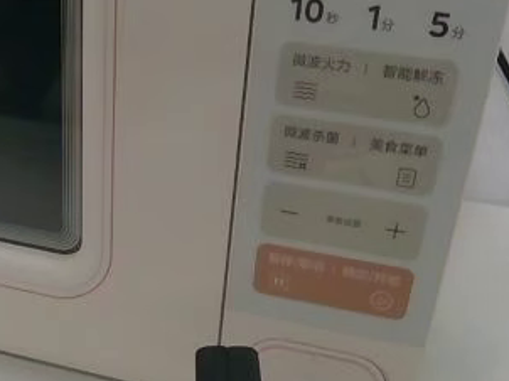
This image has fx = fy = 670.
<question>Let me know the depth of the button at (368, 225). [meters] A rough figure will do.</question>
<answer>0.24 meters.</answer>
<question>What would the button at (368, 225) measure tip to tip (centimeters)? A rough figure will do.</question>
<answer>6 centimeters.</answer>
